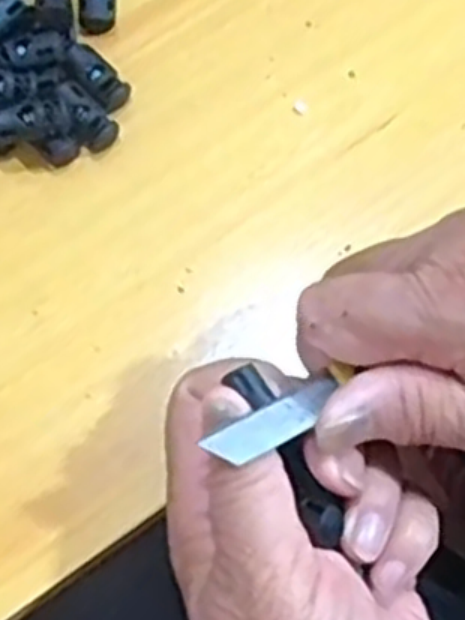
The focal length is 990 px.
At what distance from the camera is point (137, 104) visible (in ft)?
1.200

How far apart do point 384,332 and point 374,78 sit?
137 millimetres

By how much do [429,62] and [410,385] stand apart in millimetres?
152

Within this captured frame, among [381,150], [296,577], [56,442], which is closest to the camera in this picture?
[296,577]

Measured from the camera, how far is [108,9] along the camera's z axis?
373 millimetres

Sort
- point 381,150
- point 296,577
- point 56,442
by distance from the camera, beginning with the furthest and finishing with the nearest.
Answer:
point 381,150, point 56,442, point 296,577

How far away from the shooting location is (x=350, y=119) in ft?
1.200

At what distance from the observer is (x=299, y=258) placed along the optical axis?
0.347 metres

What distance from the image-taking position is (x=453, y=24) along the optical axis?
375mm

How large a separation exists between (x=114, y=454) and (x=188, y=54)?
0.499 ft

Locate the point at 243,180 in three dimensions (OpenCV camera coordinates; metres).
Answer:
(0.004, -0.046, 0.357)

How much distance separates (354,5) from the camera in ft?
1.241

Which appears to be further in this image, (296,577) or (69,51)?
(69,51)

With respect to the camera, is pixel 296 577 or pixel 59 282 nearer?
pixel 296 577

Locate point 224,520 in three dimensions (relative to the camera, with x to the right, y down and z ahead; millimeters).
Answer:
(-2, 57, 272)

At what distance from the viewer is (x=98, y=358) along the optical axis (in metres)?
0.338

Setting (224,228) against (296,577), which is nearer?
(296,577)

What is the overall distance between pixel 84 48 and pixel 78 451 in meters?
0.149

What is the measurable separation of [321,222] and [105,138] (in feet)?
0.275

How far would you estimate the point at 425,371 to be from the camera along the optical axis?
0.895 feet

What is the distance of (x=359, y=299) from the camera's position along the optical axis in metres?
0.275

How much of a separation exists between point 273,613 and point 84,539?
0.088 m

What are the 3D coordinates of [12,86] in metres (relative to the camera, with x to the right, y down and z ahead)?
(-0.078, -0.080, 0.354)
